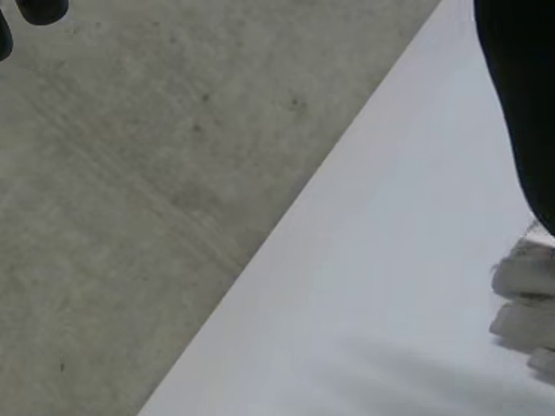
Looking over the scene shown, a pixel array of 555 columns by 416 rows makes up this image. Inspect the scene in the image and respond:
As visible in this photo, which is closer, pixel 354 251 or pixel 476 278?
pixel 476 278

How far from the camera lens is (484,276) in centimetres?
35.7

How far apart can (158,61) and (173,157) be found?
0.115m

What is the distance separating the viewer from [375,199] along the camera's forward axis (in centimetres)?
54.8

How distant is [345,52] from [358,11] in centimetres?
6.4

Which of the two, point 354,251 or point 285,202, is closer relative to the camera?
point 354,251

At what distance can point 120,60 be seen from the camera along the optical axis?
0.664m

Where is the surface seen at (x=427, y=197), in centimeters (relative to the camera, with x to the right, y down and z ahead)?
(11.7, -0.8, 47.4)

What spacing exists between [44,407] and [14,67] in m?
0.374

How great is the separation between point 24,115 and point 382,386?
1.560ft

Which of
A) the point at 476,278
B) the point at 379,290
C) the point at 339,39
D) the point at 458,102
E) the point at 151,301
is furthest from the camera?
the point at 339,39

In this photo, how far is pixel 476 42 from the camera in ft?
2.046

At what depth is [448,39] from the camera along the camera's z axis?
0.702m

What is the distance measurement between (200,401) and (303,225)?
217mm

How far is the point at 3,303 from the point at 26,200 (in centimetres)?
11.3

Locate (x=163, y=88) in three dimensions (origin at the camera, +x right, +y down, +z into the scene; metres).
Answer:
(-0.136, -0.142, 0.684)

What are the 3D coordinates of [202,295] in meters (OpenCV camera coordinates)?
(-0.090, 0.104, 0.692)

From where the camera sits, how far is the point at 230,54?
72.1 cm

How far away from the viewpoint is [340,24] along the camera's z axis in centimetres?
78.6

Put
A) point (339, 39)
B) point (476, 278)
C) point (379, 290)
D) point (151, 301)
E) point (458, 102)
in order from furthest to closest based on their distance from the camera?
point (339, 39) → point (151, 301) → point (458, 102) → point (379, 290) → point (476, 278)

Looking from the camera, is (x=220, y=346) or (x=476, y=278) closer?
(x=476, y=278)

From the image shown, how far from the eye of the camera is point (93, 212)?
644mm

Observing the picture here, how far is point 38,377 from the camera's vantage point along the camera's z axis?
614 millimetres
